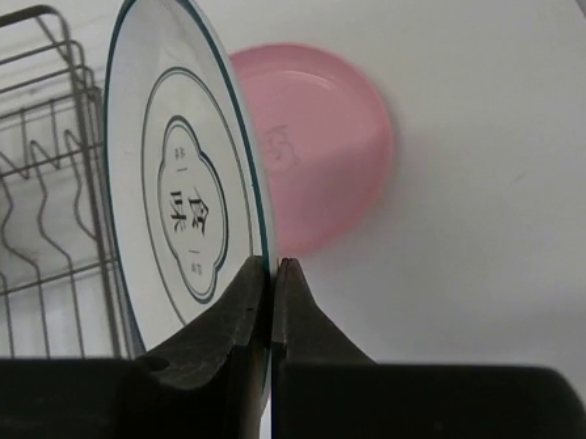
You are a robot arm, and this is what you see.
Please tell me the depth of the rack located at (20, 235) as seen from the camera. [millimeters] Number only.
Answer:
472
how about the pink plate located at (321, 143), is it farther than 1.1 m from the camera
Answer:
No.
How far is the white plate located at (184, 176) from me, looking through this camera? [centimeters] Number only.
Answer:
19.7
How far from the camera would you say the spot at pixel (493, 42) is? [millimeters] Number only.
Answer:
462
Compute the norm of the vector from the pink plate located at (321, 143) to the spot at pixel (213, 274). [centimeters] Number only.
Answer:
27.7
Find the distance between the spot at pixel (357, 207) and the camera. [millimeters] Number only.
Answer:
430
